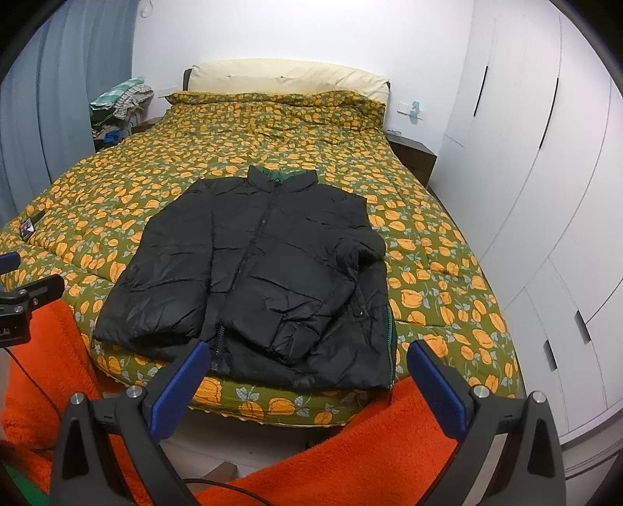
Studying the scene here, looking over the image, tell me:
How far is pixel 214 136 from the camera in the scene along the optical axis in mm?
1090

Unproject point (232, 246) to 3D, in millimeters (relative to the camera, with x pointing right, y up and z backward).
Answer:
(-146, 44, -452)

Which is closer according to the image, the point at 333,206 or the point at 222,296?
the point at 222,296

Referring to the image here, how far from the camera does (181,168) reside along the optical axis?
0.76m

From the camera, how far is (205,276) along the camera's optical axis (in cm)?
35.9

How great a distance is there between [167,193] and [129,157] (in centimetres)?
65.3

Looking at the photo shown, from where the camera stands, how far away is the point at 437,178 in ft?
6.12

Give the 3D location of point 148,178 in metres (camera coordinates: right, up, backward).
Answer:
(-0.577, 0.331, -0.684)

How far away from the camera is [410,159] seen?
5.135 feet

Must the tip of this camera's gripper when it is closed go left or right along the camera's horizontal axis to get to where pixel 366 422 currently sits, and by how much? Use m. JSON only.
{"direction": "right", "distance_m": 0.070}

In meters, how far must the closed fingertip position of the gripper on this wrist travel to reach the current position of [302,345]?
0.18

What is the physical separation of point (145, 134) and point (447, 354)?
6.025ft

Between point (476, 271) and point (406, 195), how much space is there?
1.207ft

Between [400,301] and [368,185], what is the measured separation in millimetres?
487

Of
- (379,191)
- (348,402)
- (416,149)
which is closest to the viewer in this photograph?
(348,402)

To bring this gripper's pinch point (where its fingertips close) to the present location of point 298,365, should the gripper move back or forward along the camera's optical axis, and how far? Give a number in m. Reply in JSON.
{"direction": "forward", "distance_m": 0.163}

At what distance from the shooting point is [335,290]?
356 millimetres

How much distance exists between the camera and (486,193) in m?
1.19

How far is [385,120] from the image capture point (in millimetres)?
1688

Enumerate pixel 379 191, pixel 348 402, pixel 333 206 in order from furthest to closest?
pixel 379 191 > pixel 333 206 > pixel 348 402

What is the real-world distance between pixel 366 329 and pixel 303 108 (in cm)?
160.6

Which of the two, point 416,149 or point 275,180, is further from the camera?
point 416,149

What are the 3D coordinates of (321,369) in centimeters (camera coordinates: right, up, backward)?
(1.7, -12.6, -28.5)

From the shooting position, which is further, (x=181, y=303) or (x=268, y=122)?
(x=268, y=122)

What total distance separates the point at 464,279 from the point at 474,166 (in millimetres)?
1386

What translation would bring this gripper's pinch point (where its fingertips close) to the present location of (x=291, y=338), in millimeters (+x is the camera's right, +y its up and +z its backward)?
(-21, -51, -167)

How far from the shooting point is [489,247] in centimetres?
116.0
